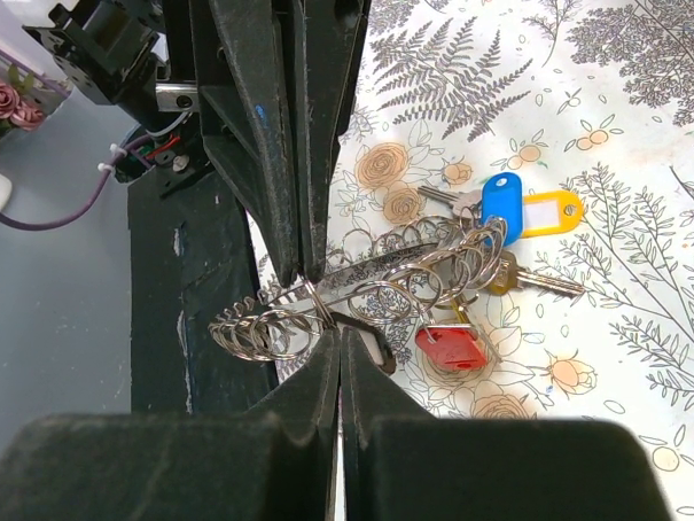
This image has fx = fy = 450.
the gold key seen at x=529, y=279 L/R: Right
